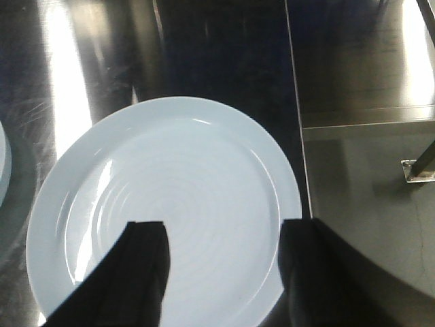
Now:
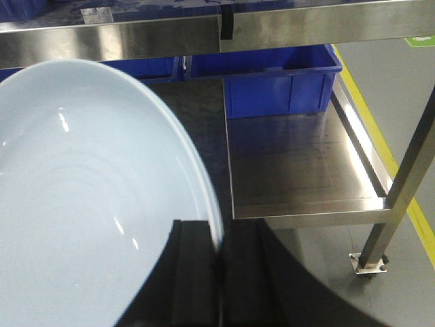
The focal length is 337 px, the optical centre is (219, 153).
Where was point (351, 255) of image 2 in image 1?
[403, 162]
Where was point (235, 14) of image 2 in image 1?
out of view
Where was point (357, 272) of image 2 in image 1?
[408, 180]
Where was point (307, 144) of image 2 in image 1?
[369, 34]
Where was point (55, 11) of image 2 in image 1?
out of view
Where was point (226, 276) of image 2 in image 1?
on the gripper
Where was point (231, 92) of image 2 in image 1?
out of view
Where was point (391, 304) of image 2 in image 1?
out of view
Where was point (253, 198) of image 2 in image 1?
[300, 105]
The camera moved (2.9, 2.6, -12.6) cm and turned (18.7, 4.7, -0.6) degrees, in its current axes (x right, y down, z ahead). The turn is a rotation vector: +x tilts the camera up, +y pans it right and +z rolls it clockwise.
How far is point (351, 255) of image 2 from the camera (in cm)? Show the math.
Same point in image 1: (403, 162)
Lens distortion: small
Without the rotation = (403, 162) rotated by (-18.7, -4.7, 0.6) degrees = (378, 276)
Shift in x = 378 - 351 = 27 px
Pixels from centre = 378 - 219 = 159 px
Depth = (focal length * move right - pixels from centre * move ahead) / shift = (337 * 2.9 - 159 * (-12.6)) / 27 = (977.3 - (-2003.4)) / 27 = 2980.7 / 27 = 110.4 cm
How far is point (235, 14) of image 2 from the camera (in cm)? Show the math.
Same point in image 1: out of view, so can't triangulate
Depth ≈ 50.0 cm
